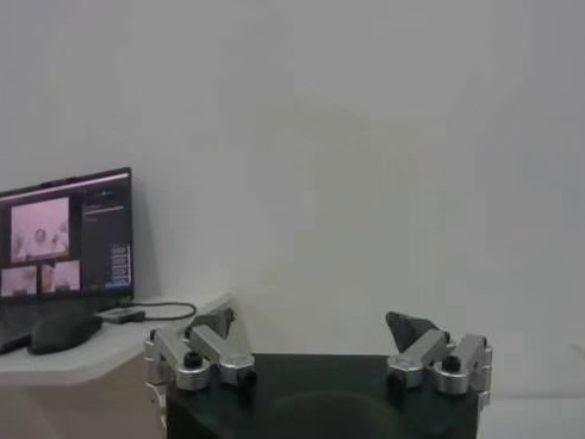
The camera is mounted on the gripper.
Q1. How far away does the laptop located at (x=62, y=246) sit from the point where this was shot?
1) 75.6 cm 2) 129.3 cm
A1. 1

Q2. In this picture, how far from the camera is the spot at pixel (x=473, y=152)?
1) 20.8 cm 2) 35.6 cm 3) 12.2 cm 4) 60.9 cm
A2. 4

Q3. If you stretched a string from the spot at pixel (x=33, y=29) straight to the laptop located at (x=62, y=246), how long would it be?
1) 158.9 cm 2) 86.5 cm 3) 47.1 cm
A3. 3

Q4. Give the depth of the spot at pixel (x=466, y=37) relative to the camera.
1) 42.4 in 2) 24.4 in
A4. 2

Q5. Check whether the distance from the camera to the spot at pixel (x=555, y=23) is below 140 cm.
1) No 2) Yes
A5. 2

